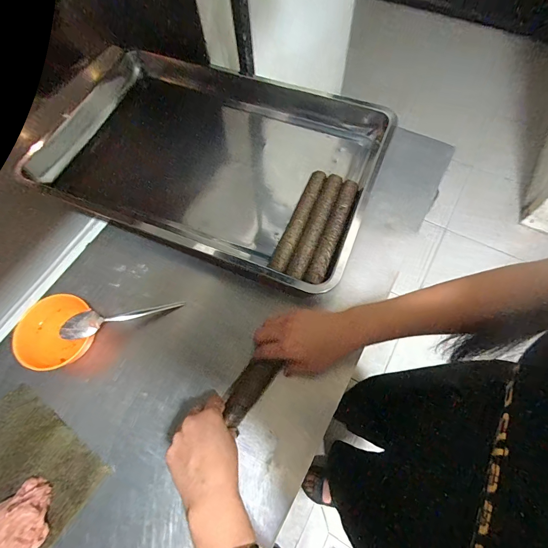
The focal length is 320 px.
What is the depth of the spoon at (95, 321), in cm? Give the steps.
Edges: (62, 339), (182, 302)
Actual size across the line of sight ≈ 18.6 cm
Apparent size = √((182 − 62)² + (339 − 302)²) = 126 px
Depth = focal length × actual size ÷ apparent size = 320 × 18.6 ÷ 126 = 47.2 cm
